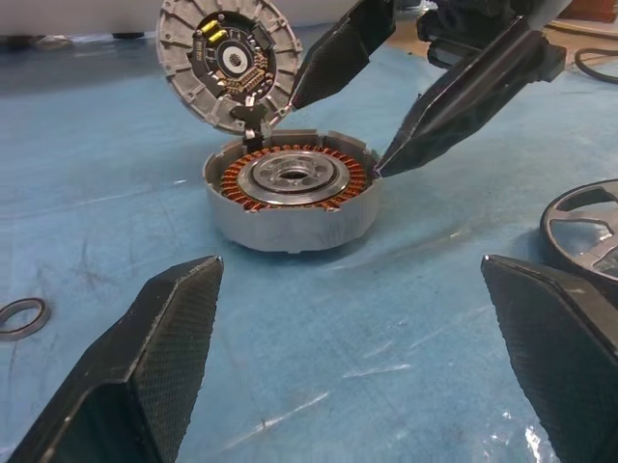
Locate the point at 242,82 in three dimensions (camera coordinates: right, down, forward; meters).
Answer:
(-0.040, -0.089, 0.224)

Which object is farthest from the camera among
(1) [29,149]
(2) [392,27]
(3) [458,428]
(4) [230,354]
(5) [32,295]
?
(1) [29,149]

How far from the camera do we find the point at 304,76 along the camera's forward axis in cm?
18.8

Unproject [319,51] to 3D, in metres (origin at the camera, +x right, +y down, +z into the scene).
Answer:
(0.004, -0.090, 0.187)

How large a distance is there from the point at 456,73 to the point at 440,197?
9.6 centimetres

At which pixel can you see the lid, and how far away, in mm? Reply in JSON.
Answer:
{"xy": [230, 60], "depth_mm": 220}

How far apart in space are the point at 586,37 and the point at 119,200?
681mm

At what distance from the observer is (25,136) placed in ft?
1.022

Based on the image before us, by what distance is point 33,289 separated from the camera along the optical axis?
176mm

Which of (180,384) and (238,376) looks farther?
(238,376)

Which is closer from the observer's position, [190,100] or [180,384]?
[180,384]

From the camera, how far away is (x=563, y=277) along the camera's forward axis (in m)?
0.077

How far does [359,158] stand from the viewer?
21.4cm

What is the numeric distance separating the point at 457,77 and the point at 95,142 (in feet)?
0.903

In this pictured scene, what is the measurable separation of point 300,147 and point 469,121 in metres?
0.101

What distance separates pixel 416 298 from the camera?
0.558ft

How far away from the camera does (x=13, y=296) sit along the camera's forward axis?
0.173 metres

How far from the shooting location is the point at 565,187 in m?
0.245
